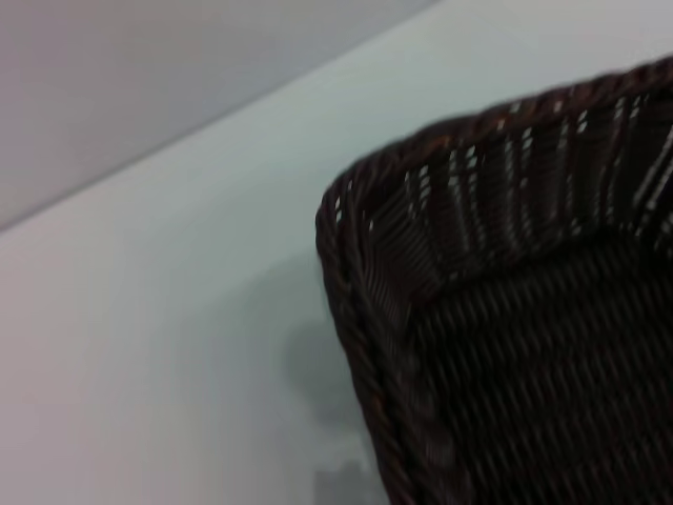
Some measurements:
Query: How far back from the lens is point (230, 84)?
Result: 40.9cm
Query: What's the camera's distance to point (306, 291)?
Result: 37.0cm
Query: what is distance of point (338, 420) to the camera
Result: 33.4cm
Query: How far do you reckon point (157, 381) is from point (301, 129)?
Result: 18.2cm
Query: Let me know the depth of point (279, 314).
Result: 36.7cm
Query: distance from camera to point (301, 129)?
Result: 42.1cm
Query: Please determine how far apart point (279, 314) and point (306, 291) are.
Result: 2.0cm
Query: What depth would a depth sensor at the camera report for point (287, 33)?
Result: 40.0cm
